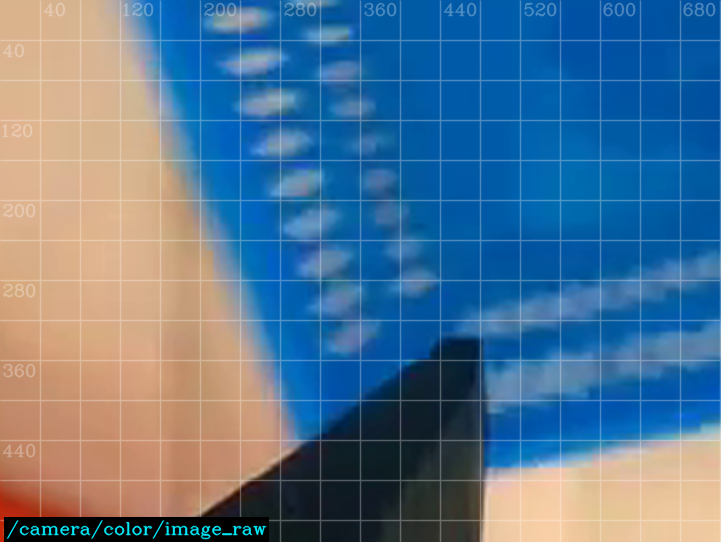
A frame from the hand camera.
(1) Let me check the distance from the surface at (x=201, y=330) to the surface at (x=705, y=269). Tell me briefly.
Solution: Roughly 4.3 inches in a straight line.
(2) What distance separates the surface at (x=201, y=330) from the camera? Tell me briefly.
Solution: Around 9.7 inches.
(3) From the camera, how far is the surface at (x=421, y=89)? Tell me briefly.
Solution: It's 8.2 inches away.
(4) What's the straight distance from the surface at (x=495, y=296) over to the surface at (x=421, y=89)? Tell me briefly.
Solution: ~1.7 inches
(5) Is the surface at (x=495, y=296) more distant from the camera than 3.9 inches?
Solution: yes
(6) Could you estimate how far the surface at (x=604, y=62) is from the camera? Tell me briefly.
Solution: Roughly 7.8 inches.
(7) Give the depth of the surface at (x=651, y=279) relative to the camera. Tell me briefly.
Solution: Depth: 8.0 inches.
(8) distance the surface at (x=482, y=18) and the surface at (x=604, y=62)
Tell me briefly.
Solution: Close to 1.0 inches.
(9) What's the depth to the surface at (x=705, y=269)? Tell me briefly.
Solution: Its depth is about 7.9 inches.
